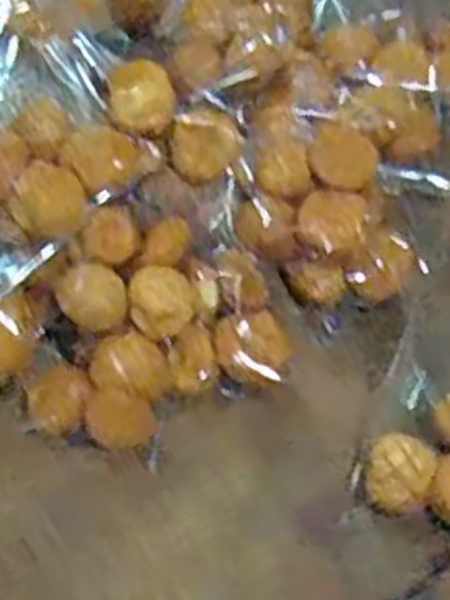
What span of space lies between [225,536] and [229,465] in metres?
0.047

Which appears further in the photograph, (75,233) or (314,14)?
(314,14)

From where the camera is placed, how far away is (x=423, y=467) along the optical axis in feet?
2.113

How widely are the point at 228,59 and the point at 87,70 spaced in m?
0.120

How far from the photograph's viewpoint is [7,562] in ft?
2.129

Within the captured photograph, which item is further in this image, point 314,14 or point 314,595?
point 314,14

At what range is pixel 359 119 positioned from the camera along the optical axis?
0.761 m

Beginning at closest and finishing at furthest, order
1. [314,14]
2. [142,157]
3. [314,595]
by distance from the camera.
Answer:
[314,595] → [142,157] → [314,14]

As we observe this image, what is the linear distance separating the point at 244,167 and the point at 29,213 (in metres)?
0.169

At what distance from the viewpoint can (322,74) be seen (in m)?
0.793

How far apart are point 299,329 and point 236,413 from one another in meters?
0.082

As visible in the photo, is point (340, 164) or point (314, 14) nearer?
point (340, 164)

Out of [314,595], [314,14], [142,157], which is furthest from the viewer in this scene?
[314,14]

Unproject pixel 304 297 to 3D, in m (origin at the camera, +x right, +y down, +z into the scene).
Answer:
(0.058, -0.001, 0.736)

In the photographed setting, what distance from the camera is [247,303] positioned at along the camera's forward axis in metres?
0.710

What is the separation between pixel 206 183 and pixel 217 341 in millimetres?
120

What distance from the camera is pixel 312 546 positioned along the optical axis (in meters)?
0.654

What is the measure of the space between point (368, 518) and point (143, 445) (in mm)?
157

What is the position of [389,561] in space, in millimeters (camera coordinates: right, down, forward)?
(107, 169, 655)

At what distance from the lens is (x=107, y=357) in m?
0.672

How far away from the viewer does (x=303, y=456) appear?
0.690 m

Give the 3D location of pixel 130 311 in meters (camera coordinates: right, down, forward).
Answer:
(-0.063, 0.008, 0.673)

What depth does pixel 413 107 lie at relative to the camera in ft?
2.581
